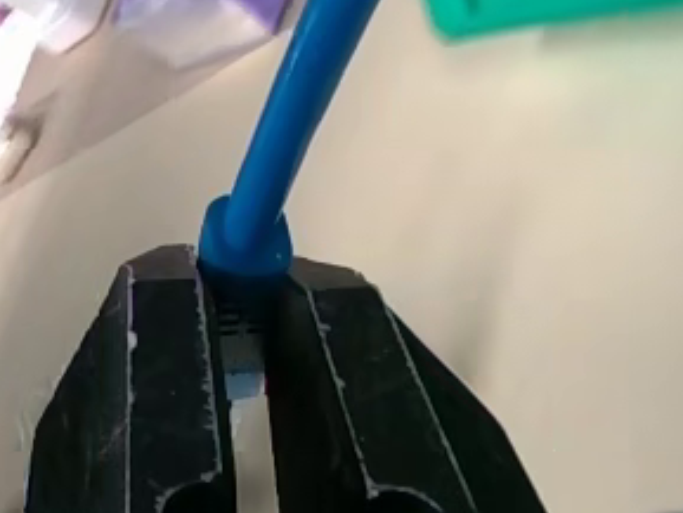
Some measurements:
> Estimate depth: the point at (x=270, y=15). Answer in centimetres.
38 cm
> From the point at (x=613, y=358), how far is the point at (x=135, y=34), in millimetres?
286 mm
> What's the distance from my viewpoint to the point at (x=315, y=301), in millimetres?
91 mm
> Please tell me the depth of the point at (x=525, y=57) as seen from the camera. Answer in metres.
0.26 m
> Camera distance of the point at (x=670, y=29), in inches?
9 in
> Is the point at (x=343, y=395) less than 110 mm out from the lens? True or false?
true
